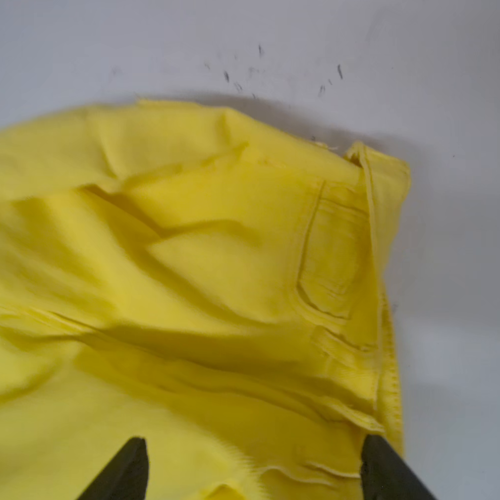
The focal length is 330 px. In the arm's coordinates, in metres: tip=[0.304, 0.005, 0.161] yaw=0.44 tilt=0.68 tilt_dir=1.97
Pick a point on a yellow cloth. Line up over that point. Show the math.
Yellow cloth: at (122, 278)
Going straight down, the gripper lands at: (245, 392)
Gap right in the picture ≈ -0.084 m
Gap up in the picture ≈ 0.070 m
Picture right, in the arm's axes = (cos(yaw), sin(yaw)) = (cos(0.44), sin(0.44)) = (0.905, 0.426)
Picture up, in the arm's axes = (-sin(yaw), cos(yaw)) = (-0.426, 0.905)
Move = gap right × picture right + gap up × picture up = -0.084 × (0.905, 0.426) + 0.070 × (-0.426, 0.905) = (-0.106, 0.028) m
Target = tip + move = (0.304, 0.005) + (-0.106, 0.028) = (0.198, 0.033) m
Distance to move = √((-0.106)² + 0.028²) = 0.110 m
Lined up to begin with (within 0.02 m)? 0.110 ≥ 0.02, so no
